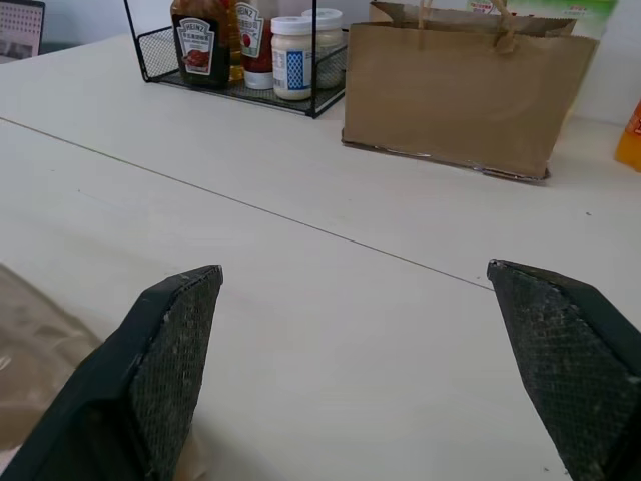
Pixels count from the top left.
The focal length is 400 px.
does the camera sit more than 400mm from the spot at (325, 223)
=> No.
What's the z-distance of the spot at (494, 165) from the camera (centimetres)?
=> Approx. 40.4cm.
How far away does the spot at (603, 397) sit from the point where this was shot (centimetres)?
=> Approx. 6.2cm.
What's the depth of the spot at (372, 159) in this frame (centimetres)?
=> Approx. 43.1cm.
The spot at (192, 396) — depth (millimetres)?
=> Approx. 81mm.
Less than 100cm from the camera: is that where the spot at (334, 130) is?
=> Yes.
